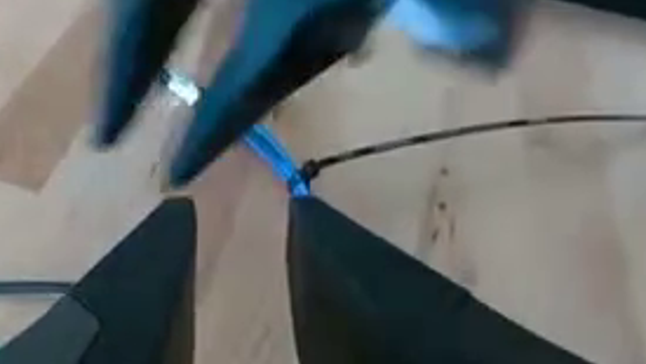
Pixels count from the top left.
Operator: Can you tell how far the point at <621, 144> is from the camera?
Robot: 47.5 cm.
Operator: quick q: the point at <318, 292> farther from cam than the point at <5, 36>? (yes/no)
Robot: No.
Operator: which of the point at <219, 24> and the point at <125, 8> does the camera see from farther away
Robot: The point at <219, 24>.
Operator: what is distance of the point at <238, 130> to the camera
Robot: 25.6 cm.
